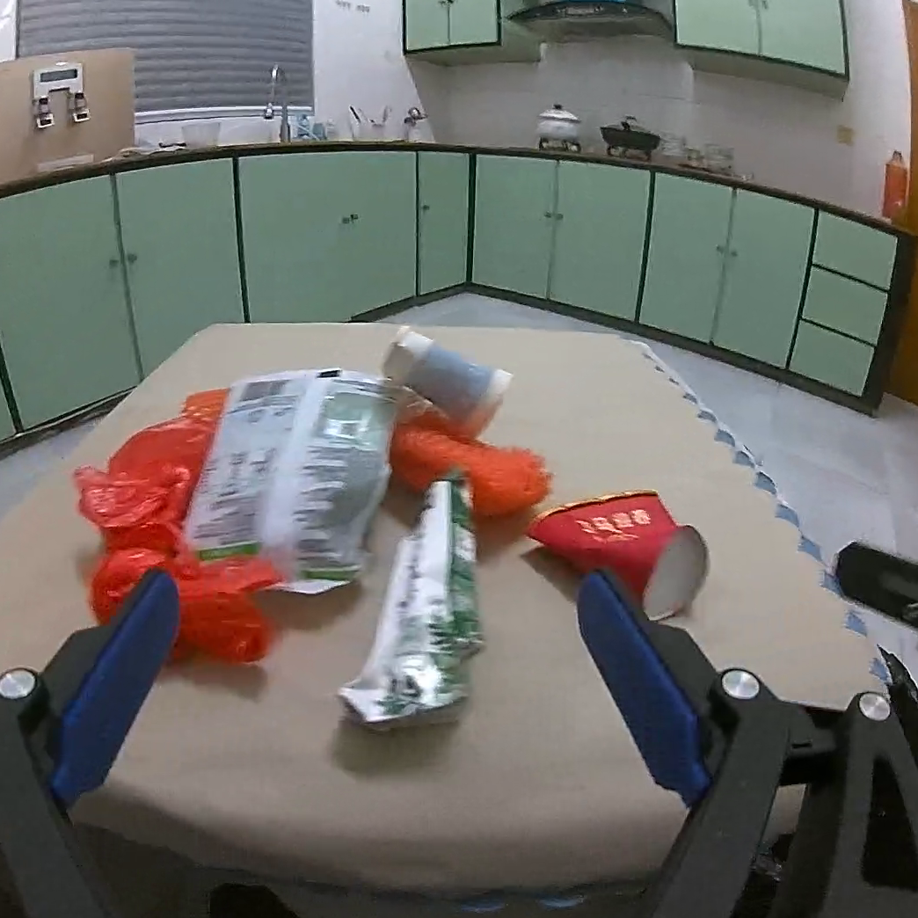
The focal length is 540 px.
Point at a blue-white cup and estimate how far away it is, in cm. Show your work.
Location: (452, 380)
Edges: (393, 340), (496, 409)
Span in the image = √((496 − 393)² + (409 − 340)²) = 124 px
Actual span ≈ 7.6 cm
Depth = focal length × actual span ÷ span in the image = 540 × 7.6 ÷ 124 = 33.1 cm
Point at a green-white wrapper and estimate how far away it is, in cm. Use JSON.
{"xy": [430, 613], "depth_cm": 21.1}
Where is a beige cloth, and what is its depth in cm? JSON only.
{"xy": [553, 736], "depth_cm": 19.8}
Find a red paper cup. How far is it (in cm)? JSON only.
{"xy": [628, 551], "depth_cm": 24.2}
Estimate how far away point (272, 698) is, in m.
0.219
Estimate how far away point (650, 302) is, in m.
2.147
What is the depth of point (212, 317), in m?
1.758
